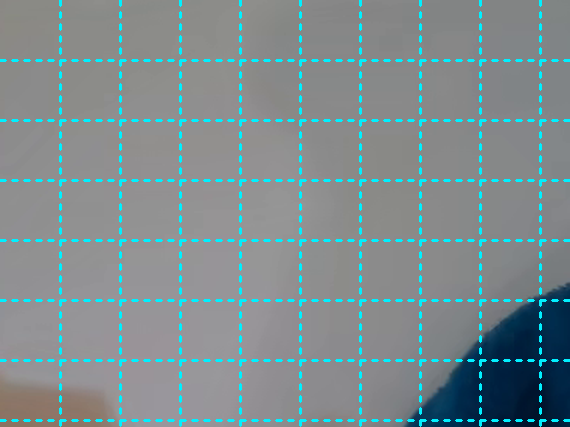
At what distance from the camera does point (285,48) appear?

26 cm

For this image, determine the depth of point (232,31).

27 cm

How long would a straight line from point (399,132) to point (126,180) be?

7 cm

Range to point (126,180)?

25 cm

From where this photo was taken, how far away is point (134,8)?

27 cm

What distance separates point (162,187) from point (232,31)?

5 cm

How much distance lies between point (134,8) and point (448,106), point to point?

10 cm

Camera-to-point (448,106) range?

25 cm

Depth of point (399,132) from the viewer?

24 cm

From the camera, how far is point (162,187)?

25 cm

